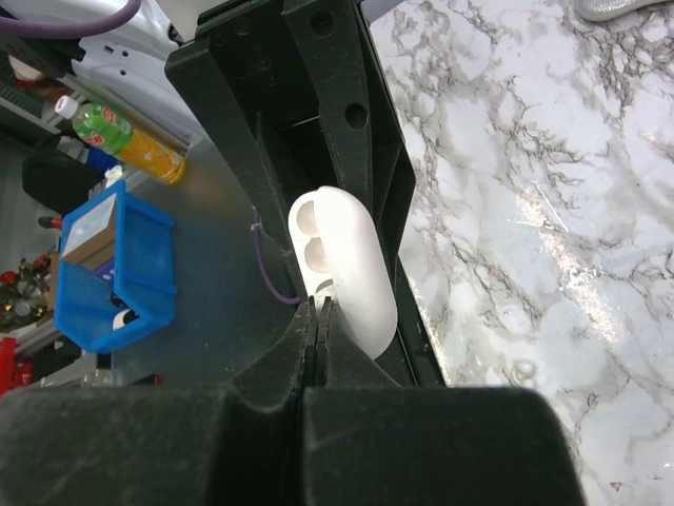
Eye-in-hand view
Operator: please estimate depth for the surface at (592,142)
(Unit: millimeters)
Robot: 448 mm
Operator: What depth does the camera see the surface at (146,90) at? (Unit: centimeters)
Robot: 43.7 cm
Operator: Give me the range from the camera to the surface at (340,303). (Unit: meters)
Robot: 0.143 m
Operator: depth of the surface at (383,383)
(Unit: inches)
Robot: 3.1 in
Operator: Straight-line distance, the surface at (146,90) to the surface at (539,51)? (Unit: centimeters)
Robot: 47.0 cm
